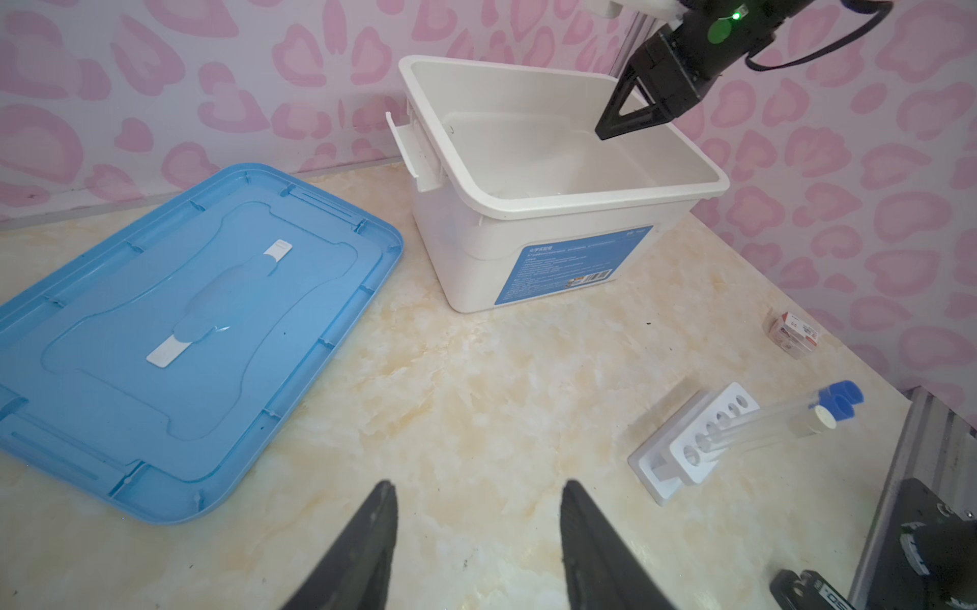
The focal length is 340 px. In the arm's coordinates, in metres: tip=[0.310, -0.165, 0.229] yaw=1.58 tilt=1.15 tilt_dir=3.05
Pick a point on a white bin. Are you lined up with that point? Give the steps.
White bin: pixel (541, 206)
Spot straight below the gripper: (405, 562)
Offset right in the image ≈ 0.066 m
Offset up in the image ≈ 0.202 m
Image right, in the arm's axes = (cos(yaw), sin(yaw)) = (cos(1.58), sin(1.58)) = (-0.009, 1.000)
Image up, in the arm's axes = (-sin(yaw), cos(yaw)) = (-1.000, -0.009)
Move = offset right × image right + offset up × image up = 0.066 × (-0.009, 1.000) + 0.202 × (-1.000, -0.009) = (-0.203, 0.064) m
New position = tip + move = (0.310, -0.165) + (-0.203, 0.064) = (0.107, -0.101) m
Length of the move = √((-0.203)² + 0.064²) = 0.213 m
Lined up (within 0.02 m)? 0.213 ≥ 0.02, so no
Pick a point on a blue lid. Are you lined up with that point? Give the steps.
Blue lid: pixel (168, 346)
Spot straight below the gripper: (405, 562)
Offset right in the image ≈ -0.227 m
Offset up in the image ≈ 0.144 m
Image right, in the arm's axes = (cos(yaw), sin(yaw)) = (cos(1.58), sin(1.58)) = (-0.009, 1.000)
Image up, in the arm's axes = (-sin(yaw), cos(yaw)) = (-1.000, -0.009)
Move = offset right × image right + offset up × image up = -0.227 × (-0.009, 1.000) + 0.144 × (-1.000, -0.009) = (-0.142, -0.228) m
New position = tip + move = (0.310, -0.165) + (-0.142, -0.228) = (0.168, -0.393) m
Length of the move = √((-0.142)² + (-0.228)²) = 0.269 m
Lined up (within 0.02 m)? 0.269 ≥ 0.02, so no
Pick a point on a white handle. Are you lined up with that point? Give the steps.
White handle: pixel (422, 161)
Spot straight below the gripper: (405, 562)
Offset right in the image ≈ -0.029 m (measured in the arm's xy plane; from this camera angle, the point appears right of the landing spot)
Offset up in the image ≈ 0.269 m
Image right, in the arm's axes = (cos(yaw), sin(yaw)) = (cos(1.58), sin(1.58)) = (-0.009, 1.000)
Image up, in the arm's axes = (-sin(yaw), cos(yaw)) = (-1.000, -0.009)
Move = offset right × image right + offset up × image up = -0.029 × (-0.009, 1.000) + 0.269 × (-1.000, -0.009) = (-0.269, -0.031) m
New position = tip + move = (0.310, -0.165) + (-0.269, -0.031) = (0.041, -0.196) m
Length of the move = √((-0.269)² + (-0.031)²) = 0.271 m
Lined up (within 0.02 m)? 0.271 ≥ 0.02, so no
